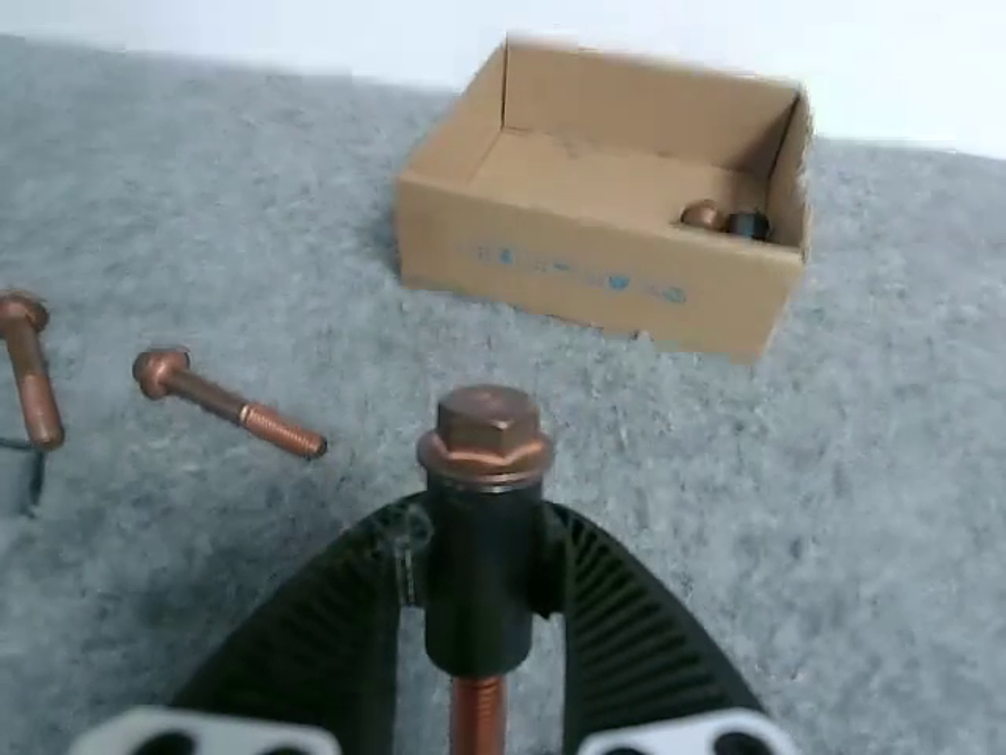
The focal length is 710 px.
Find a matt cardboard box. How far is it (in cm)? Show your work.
Position in the image: (598, 276)
Edges: (406, 162), (808, 229)
Apparent span = √((808 - 406)² + (229 - 162)²) = 408 px
Physical span ≈ 15.8 cm
Distance = focal length · physical span / apparent span = 710 · 15.8 / 408 = 27.5 cm
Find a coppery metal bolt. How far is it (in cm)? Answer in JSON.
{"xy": [484, 433], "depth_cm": 10.8}
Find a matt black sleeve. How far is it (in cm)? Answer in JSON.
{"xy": [480, 590], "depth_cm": 11.2}
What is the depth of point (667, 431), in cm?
25.4
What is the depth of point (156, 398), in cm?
25.3
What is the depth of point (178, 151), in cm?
38.2
